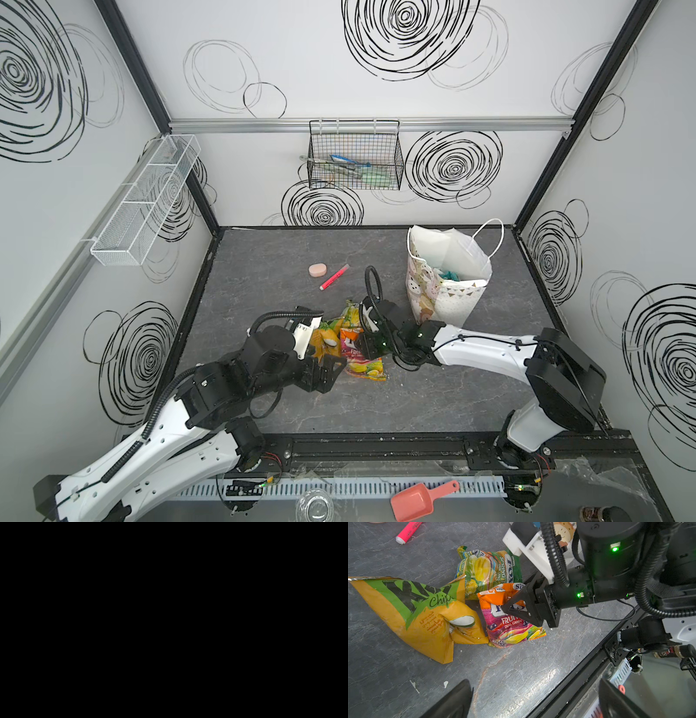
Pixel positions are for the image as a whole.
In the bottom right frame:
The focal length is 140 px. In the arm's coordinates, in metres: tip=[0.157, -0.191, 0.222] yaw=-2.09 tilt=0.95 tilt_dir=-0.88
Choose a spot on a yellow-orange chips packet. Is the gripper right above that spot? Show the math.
Yellow-orange chips packet: at (415, 613)
Going straight down, the gripper lands at: (488, 673)
Offset right in the picture: about -0.125 m
Offset up in the picture: about 0.079 m
Picture right, in the arm's axes = (cos(yaw), sin(yaw)) = (cos(-2.09), sin(-2.09)) = (-0.496, -0.868)
Picture up, in the arm's axes = (-sin(yaw), cos(yaw)) = (0.868, -0.496)
Move = offset right * picture right + offset up * picture up = -0.125 * (-0.496, -0.868) + 0.079 * (0.868, -0.496) = (0.131, 0.069) m
New position = tip + move = (0.157, -0.191) + (0.131, 0.069) = (0.288, -0.122) m
Distance to move = sqrt(0.131^2 + 0.069^2) = 0.148 m
Lined up (within 0.02 m)? 0.148 >= 0.02, so no
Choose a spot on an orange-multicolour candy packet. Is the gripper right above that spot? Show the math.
Orange-multicolour candy packet: at (510, 629)
Going straight down, the gripper lands at: (488, 673)
Offset right in the picture: about 0.016 m
Offset up in the picture: about 0.068 m
Picture right, in the arm's axes = (cos(yaw), sin(yaw)) = (cos(-2.09), sin(-2.09)) = (-0.496, -0.868)
Picture up, in the arm's axes = (-sin(yaw), cos(yaw)) = (0.868, -0.496)
Move = offset right * picture right + offset up * picture up = 0.016 * (-0.496, -0.868) + 0.068 * (0.868, -0.496) = (0.051, -0.048) m
New position = tip + move = (0.157, -0.191) + (0.051, -0.048) = (0.208, -0.239) m
Distance to move = sqrt(0.051^2 + (-0.048)^2) = 0.070 m
Lined up (within 0.02 m)? 0.070 >= 0.02, so no
